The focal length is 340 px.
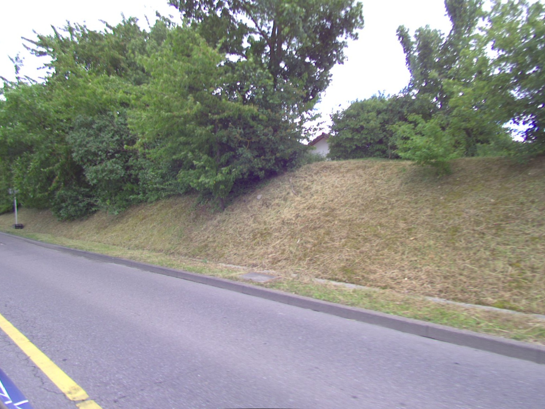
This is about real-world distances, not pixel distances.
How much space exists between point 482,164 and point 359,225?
3203 millimetres

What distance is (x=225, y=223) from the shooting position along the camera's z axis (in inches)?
392

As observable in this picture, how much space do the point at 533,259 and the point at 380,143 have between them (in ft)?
20.8

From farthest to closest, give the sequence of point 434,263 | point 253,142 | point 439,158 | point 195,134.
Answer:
point 253,142 → point 195,134 → point 439,158 → point 434,263

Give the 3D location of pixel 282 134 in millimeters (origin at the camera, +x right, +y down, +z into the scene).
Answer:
(301, -2021, 10077)

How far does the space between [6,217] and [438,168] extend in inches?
1165

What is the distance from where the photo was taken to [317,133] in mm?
10885

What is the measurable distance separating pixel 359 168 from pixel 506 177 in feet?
11.8

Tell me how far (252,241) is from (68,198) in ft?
40.0

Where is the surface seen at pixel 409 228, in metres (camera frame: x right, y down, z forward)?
(2.76, 0.47, 6.95)

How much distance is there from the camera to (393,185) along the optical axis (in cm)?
857

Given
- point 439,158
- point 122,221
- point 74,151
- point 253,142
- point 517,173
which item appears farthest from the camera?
point 74,151

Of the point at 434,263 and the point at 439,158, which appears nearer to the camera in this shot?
the point at 434,263

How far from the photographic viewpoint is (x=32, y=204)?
21743 millimetres

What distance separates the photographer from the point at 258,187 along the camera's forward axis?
1082 cm

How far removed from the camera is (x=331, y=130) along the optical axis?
39.0 ft

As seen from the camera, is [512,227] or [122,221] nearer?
[512,227]

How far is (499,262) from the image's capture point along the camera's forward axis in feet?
17.8

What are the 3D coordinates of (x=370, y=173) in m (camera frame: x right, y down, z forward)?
(2.69, -0.84, 9.47)

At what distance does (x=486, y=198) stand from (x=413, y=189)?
1541mm

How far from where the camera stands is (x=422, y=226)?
686cm

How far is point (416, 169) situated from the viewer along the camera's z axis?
880cm

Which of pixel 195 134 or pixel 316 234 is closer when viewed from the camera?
pixel 316 234
